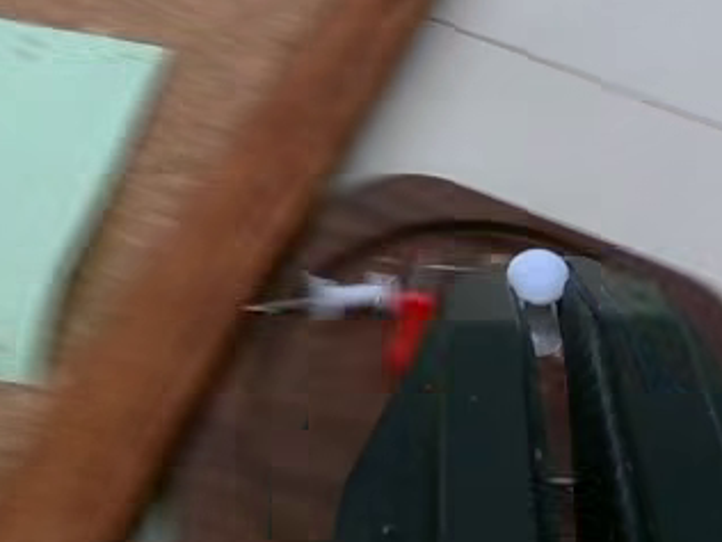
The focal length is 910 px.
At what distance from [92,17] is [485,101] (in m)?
0.087

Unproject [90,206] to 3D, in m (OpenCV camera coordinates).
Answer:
(-0.045, -0.011, 0.156)

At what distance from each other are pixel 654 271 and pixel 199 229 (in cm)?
8.4

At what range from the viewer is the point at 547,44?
22.2 cm

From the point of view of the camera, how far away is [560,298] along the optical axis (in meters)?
0.091

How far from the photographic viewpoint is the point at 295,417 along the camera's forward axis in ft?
0.463

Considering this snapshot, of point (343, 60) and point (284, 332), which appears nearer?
point (284, 332)

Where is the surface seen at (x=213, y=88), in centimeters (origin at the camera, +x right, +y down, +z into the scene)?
(-2.8, -3.6, 17.6)

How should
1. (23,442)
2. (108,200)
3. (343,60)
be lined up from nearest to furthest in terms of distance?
(23,442) < (108,200) < (343,60)

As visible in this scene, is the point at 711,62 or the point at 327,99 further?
the point at 711,62

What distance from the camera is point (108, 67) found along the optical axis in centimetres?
17.5

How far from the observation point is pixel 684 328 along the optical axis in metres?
0.078

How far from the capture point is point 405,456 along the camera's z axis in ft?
0.228

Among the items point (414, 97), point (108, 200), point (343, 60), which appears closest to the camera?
point (108, 200)

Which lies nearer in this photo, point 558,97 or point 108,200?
point 108,200

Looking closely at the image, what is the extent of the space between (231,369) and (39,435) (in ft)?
0.093

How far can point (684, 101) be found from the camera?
221 mm

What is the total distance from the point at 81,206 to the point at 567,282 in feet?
0.311

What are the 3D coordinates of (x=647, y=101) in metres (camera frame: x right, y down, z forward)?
(0.072, -0.042, 0.219)

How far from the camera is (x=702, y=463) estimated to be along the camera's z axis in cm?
6.4

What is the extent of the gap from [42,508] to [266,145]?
7.3 cm

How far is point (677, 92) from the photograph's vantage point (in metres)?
0.222
